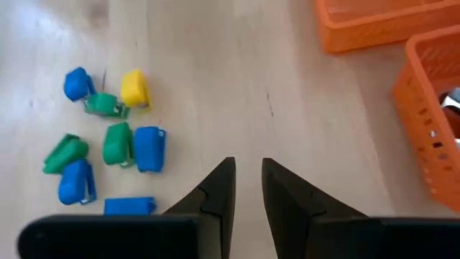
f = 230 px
From the hand camera's perspective, the small orange basket seen at [441, 45] is offset from the gripper centerline by 5.4 centimeters up.
The z-distance from the camera to the small orange basket seen at [441, 45] is 14.1 centimeters.
Relative to my fingers, the small orange basket seen at [441, 45] is on my right.
